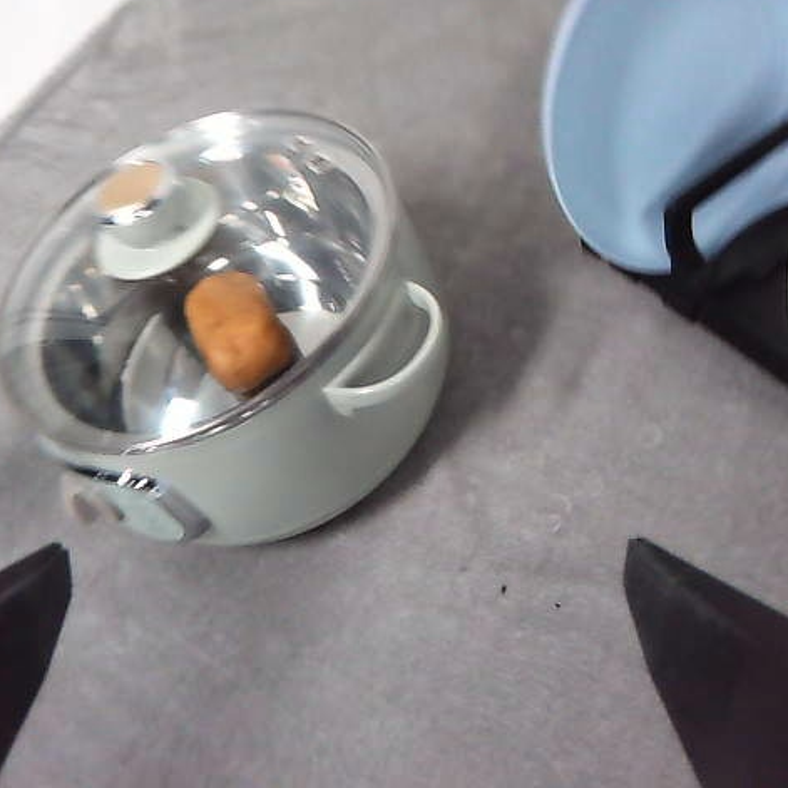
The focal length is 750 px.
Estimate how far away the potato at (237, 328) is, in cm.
44.4
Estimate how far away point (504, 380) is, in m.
0.470
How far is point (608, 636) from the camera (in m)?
0.367
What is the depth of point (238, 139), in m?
0.466
